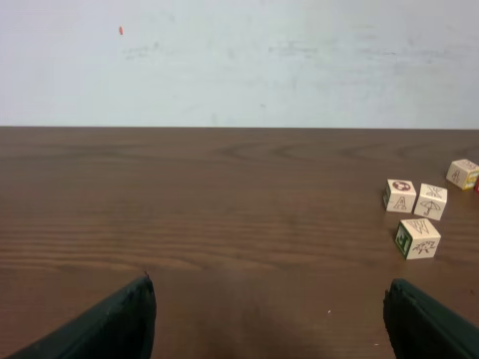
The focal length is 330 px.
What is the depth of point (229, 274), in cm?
30.8
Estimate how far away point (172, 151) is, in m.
0.517
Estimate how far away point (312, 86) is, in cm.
56.6
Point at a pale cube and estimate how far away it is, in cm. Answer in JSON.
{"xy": [400, 194], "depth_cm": 38.3}
